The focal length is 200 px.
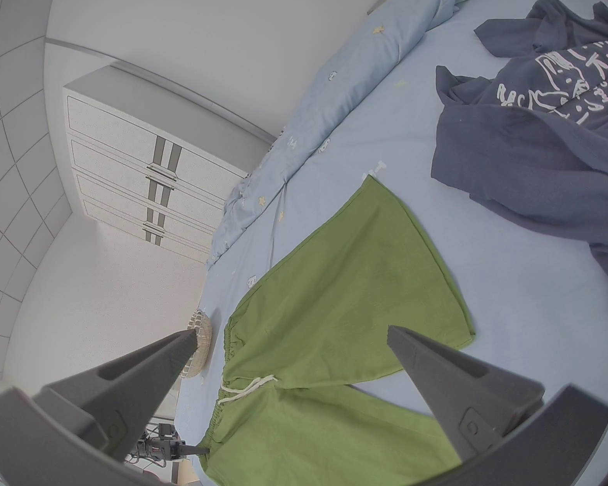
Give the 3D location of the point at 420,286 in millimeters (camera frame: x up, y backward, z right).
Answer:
(-43, -183, 115)

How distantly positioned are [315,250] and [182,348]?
28.0cm

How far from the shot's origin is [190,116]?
1.130m

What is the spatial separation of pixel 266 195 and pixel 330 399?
0.626 metres

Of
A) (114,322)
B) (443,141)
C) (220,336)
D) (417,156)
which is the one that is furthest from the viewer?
(114,322)

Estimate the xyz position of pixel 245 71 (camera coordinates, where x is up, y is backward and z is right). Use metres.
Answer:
(1.199, -1.081, -0.385)

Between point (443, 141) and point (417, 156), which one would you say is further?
point (417, 156)

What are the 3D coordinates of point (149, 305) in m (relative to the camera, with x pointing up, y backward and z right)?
(-0.835, -2.095, -1.962)

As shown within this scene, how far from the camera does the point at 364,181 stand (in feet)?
1.027

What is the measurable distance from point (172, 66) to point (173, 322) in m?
2.801

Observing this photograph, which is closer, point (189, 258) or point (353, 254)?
point (353, 254)

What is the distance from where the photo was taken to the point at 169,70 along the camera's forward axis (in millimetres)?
957

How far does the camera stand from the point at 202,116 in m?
1.205

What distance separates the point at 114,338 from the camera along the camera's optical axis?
1810 millimetres

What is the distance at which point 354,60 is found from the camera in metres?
0.387

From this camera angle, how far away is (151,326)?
2118 millimetres

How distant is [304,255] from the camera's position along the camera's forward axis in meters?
0.366

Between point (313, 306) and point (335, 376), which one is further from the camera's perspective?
point (313, 306)

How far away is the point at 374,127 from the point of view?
1.145 feet

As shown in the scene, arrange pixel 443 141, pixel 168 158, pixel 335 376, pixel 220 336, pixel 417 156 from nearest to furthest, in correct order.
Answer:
pixel 443 141 < pixel 335 376 < pixel 417 156 < pixel 220 336 < pixel 168 158

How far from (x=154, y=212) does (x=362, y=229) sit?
1.919 m

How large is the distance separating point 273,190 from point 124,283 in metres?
2.574

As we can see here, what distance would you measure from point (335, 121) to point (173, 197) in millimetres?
1448
